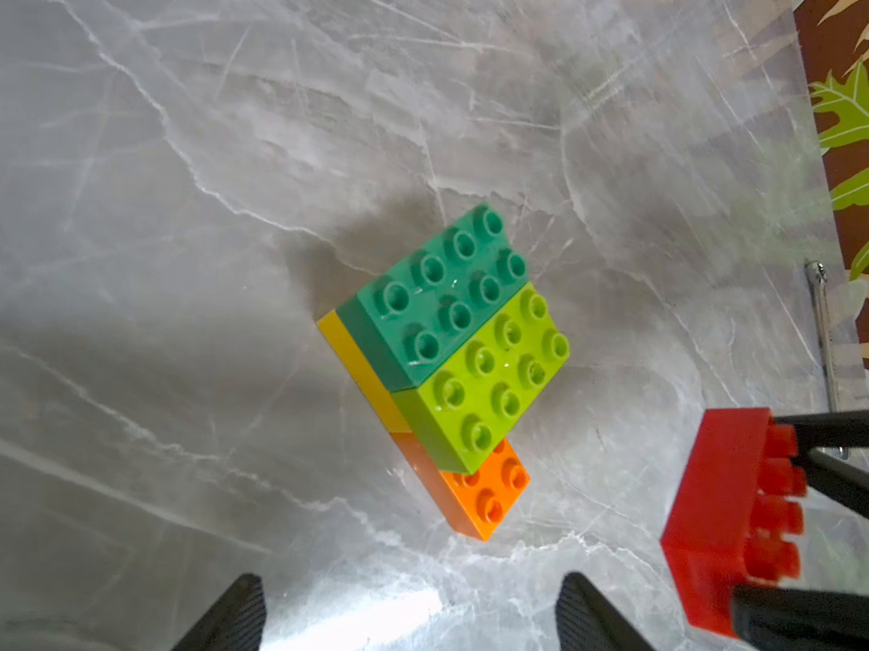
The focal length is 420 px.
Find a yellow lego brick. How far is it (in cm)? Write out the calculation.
Position in the image: (332, 327)
Endpoints: (324, 316), (402, 433)
Size in pixels = sqrt((402 - 324)^2 + (433 - 316)^2) = 141 px
Real size: about 4.8 cm
Distance from the camera = focal length * real size / size in pixels = 420 * 4.8 / 141 = 14.3 cm
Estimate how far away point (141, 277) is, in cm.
12.5
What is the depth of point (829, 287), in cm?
43.8
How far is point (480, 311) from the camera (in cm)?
14.0
